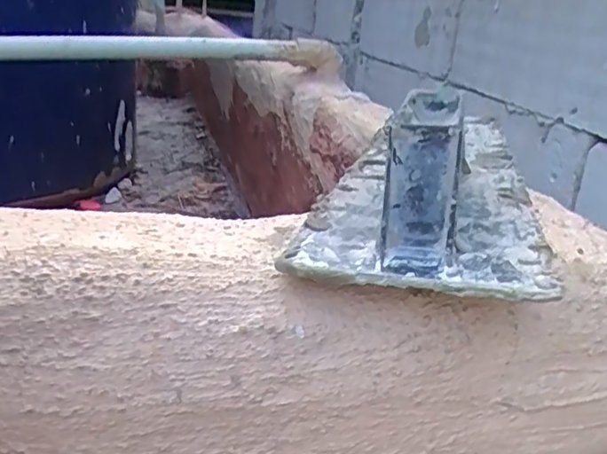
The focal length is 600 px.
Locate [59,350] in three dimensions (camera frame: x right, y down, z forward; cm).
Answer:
(-9.6, 4.9, 23.6)

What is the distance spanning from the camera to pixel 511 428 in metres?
0.282

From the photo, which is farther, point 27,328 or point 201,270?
point 201,270

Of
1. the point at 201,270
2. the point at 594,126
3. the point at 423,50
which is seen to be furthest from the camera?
the point at 423,50

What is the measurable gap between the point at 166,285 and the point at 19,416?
2.90 inches

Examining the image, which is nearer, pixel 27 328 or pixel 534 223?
pixel 27 328

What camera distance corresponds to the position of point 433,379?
10.45 inches

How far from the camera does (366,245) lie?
27.3cm

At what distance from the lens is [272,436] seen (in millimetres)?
257

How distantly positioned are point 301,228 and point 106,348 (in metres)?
0.105

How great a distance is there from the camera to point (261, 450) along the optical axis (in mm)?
258

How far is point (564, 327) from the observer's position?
0.906 ft

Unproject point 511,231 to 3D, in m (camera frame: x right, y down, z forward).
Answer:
(0.099, 0.002, 0.285)

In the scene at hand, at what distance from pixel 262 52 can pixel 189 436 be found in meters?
0.675

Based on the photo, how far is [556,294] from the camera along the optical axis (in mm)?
229

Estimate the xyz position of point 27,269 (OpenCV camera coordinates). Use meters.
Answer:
(-0.111, 0.017, 0.241)

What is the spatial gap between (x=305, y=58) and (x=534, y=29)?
0.313 m

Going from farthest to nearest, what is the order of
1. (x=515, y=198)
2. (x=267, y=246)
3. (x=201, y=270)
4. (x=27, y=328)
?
(x=515, y=198)
(x=267, y=246)
(x=201, y=270)
(x=27, y=328)

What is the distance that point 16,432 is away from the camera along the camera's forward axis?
0.232 m

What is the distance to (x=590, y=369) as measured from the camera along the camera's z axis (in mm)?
281

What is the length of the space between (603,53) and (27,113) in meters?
0.641

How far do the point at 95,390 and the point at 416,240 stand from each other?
0.149 m
